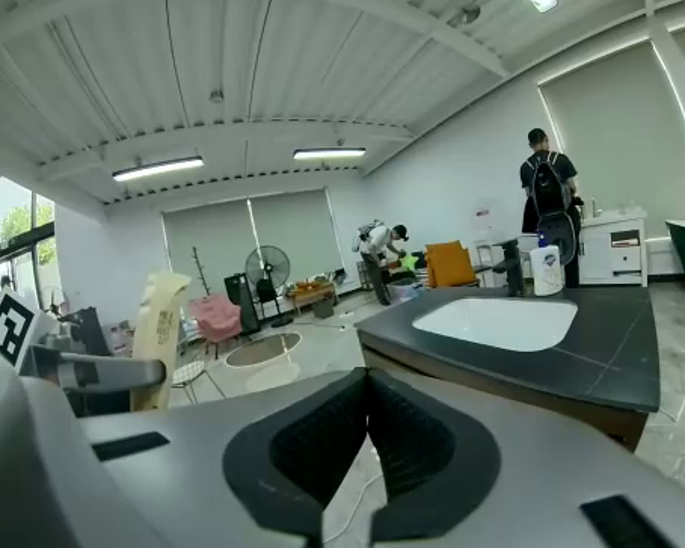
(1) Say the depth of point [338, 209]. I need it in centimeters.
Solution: About 501.6 centimeters.
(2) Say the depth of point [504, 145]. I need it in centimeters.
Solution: About 229.2 centimeters.
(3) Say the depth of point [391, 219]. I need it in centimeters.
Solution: About 472.4 centimeters.
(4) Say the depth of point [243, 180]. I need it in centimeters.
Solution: About 427.4 centimeters.
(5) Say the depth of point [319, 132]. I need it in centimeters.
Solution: About 285.3 centimeters.
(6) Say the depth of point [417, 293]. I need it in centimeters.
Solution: About 341.6 centimeters.
